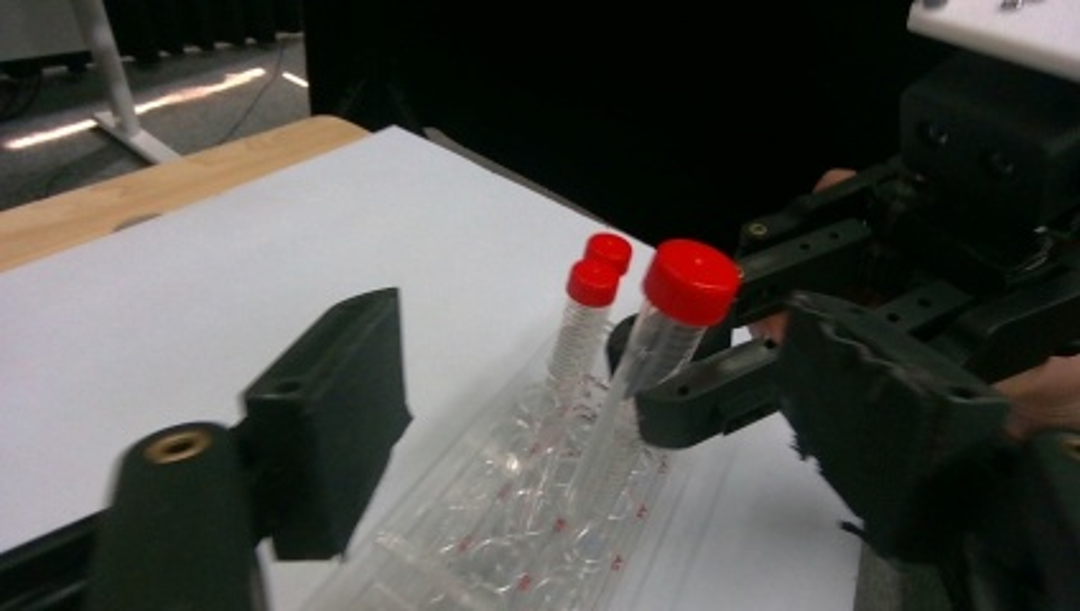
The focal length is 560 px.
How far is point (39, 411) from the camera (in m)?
0.272
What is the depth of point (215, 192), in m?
0.465
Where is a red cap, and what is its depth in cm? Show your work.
Pixel: (691, 278)
Edge pixels: (653, 263), (731, 302)
Size in pixels = sqrt((731 - 653)**2 + (302 - 263)**2) = 87 px
True size ~ 2.0 cm
Distance from the camera = focal length * true size / size in pixels = 560 * 2.0 / 87 = 12.9 cm
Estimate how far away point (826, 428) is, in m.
0.086
